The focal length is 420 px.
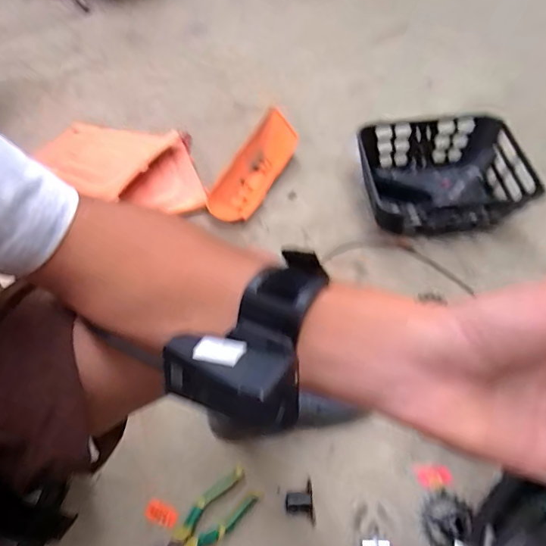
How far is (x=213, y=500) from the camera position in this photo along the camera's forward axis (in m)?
0.62

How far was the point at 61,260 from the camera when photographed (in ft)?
0.87

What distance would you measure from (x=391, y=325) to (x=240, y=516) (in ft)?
1.78

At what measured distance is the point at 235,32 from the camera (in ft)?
5.12

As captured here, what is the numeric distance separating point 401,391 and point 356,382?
0.79 inches

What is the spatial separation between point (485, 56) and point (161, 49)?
98.1 centimetres

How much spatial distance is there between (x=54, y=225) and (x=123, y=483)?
54.1 centimetres

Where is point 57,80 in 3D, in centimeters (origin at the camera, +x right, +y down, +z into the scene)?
(-68.1, -60.3, 131.5)

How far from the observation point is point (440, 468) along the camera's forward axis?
0.66m

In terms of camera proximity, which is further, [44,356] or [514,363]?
[44,356]

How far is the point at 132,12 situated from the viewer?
1.56 meters

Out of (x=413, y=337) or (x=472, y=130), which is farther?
(x=472, y=130)

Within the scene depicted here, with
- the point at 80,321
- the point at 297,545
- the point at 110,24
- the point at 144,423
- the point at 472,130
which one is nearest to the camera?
the point at 80,321

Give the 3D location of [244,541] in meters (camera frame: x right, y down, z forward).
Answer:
(-0.042, 0.391, 0.592)

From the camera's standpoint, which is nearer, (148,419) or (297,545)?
(297,545)

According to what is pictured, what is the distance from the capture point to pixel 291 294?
0.21 meters

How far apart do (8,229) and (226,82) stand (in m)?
1.14

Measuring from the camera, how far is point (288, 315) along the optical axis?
20.4cm

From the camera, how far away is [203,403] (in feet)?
0.62

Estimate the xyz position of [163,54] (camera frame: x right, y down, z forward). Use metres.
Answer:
(-0.352, -0.696, 1.368)

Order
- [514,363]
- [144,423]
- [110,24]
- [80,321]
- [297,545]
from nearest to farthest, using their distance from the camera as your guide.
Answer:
[514,363] → [80,321] → [297,545] → [144,423] → [110,24]

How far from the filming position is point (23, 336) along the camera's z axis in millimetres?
314

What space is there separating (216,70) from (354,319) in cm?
130.5
